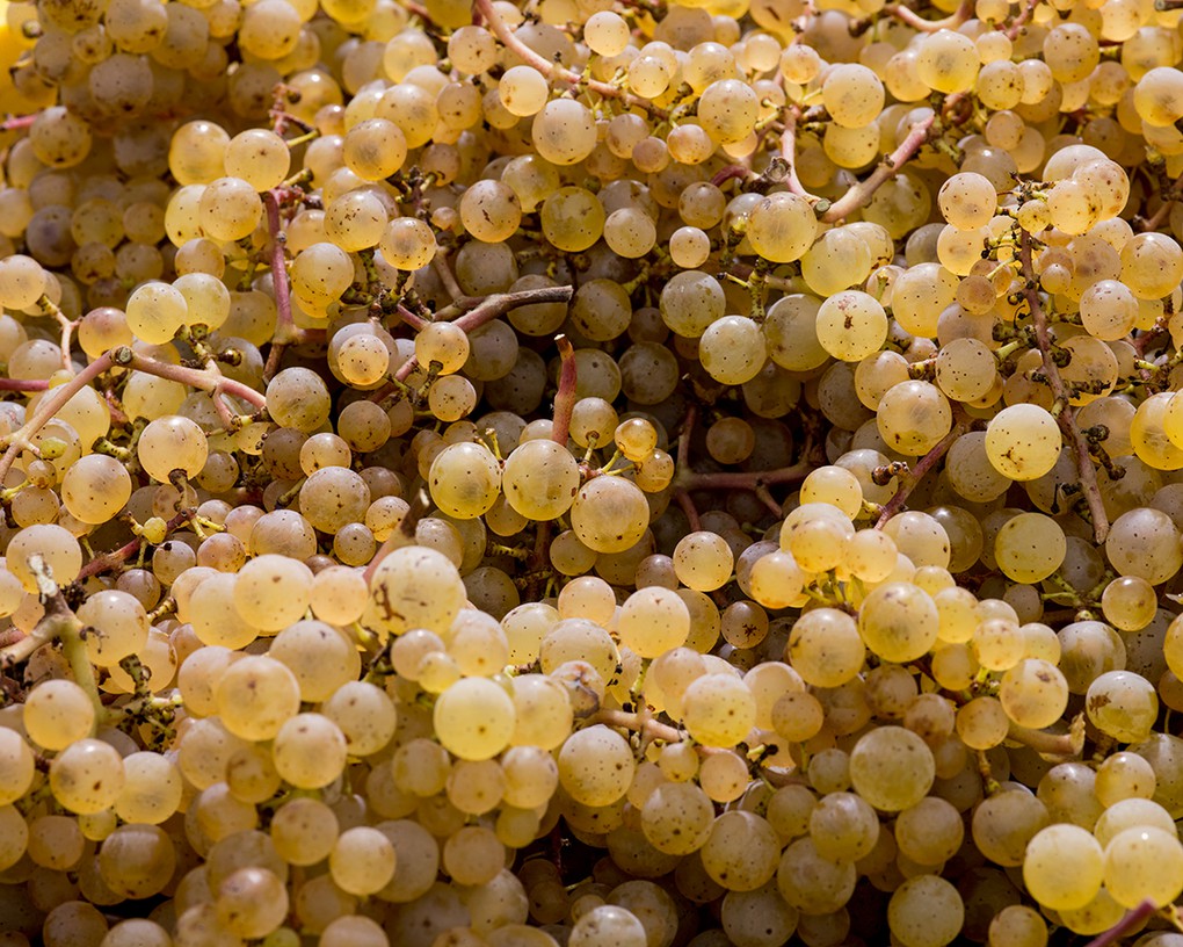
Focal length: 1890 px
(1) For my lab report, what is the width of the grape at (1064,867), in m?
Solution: 0.013 meters.
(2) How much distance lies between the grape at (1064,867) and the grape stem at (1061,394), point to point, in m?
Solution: 0.084 meters.
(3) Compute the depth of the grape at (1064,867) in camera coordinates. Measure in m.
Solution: 0.284 meters.
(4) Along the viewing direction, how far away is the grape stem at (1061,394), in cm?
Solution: 32.5 centimeters.
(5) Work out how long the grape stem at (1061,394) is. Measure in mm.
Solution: 55 millimeters.
